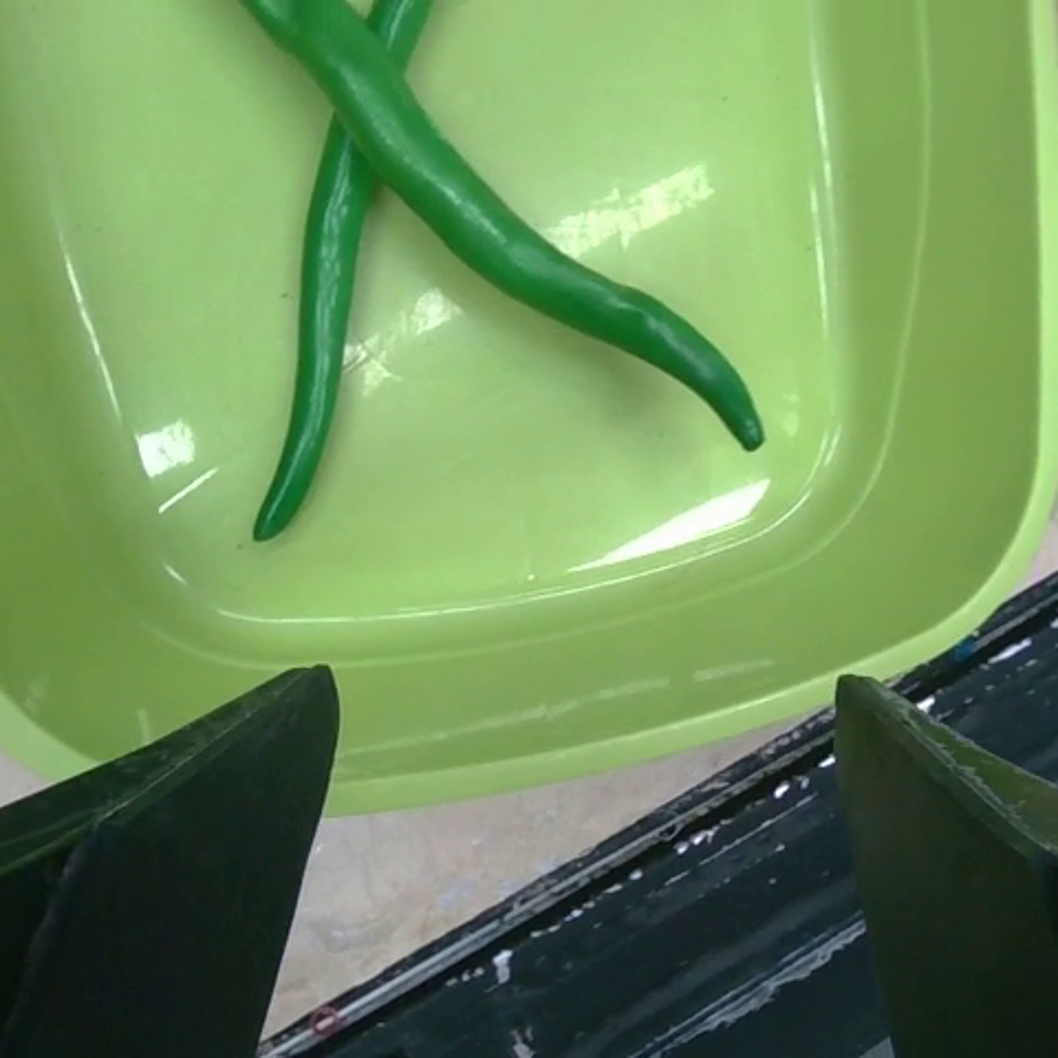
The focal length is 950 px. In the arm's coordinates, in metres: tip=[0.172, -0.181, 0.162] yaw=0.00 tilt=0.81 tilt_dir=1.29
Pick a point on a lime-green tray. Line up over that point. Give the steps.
Lime-green tray: at (587, 589)
Where the gripper would land: (465, 580)
Gap right in the picture ≈ 0.039 m
Gap up in the picture ≈ -0.004 m
Picture right, in the arm's axes = (cos(yaw), sin(yaw)) = (cos(0.00), sin(0.00)) = (1.000, 0.000)
Picture up, in the arm's axes = (-sin(yaw), cos(yaw)) = (0.000, 1.000)
Move = gap right * picture right + gap up * picture up = 0.039 * (1.000, 0.000) + (-0.004) * (0.000, 1.000) = (0.039, -0.004) m
Goal = tip + move = (0.172, -0.181) + (0.039, -0.004) = (0.211, -0.185) m
Distance to move = sqrt(0.039^2 + (-0.004)^2) = 0.039 m
Lined up to begin with (within 0.02 m)? 0.039 >= 0.02, so no
